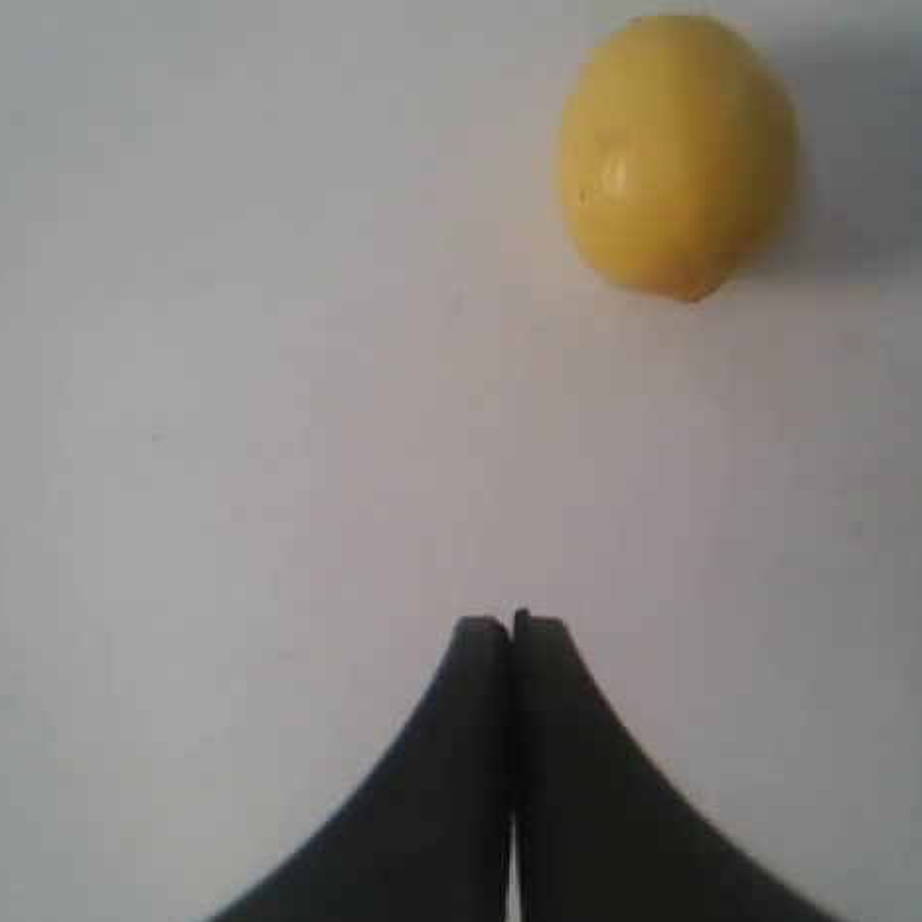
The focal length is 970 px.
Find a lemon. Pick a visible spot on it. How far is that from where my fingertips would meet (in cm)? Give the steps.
Where the fingertips would meet: at (510, 688), depth ≈ 12.0 cm
Lemon: at (678, 178), depth ≈ 21.7 cm
Forward = object depth - fingertip depth = 21.7 - 12.0 = 9.7 cm
Right of the fingertips ≈ 3.9 cm
Down from the fingertips ≈ -8.8 cm
Distance = √(forward² + right² + down²) = √(9.7² + 3.9² + (-8.8)²) = 13.7 cm
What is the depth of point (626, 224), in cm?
22.6
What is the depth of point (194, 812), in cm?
25.7
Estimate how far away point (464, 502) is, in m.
0.263
